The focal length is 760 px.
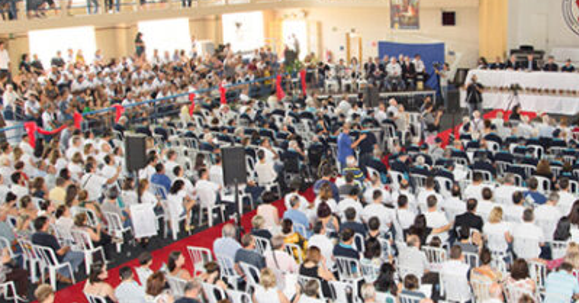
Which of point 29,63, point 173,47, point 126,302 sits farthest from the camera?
point 173,47

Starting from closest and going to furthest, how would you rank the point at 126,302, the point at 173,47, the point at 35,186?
the point at 126,302 → the point at 35,186 → the point at 173,47

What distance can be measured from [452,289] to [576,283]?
1534mm

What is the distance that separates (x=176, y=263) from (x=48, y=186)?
5.65 meters

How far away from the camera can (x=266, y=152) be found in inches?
575

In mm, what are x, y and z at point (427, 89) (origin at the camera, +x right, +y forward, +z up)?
(4799, 26267, 2173)

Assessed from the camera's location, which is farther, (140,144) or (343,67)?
(343,67)

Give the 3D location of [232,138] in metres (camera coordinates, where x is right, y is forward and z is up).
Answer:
(-1.20, 16.63, 0.28)

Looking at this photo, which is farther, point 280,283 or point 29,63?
point 29,63

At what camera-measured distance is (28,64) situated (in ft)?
78.2

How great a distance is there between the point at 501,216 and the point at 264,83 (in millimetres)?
16275

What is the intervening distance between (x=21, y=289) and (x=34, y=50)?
17.5 m

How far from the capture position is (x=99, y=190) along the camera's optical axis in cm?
1338

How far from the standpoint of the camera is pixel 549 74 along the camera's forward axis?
21849mm

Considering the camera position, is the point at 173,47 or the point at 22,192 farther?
the point at 173,47

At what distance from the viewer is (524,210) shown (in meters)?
9.72

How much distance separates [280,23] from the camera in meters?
33.4

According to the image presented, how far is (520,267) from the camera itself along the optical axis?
8.07 metres

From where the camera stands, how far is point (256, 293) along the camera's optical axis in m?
8.53

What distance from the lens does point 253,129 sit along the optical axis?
17238 mm

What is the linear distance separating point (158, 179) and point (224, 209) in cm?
125

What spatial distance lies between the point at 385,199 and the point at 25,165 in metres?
7.08

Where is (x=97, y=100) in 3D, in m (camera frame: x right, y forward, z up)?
(-5.18, 21.42, 1.38)
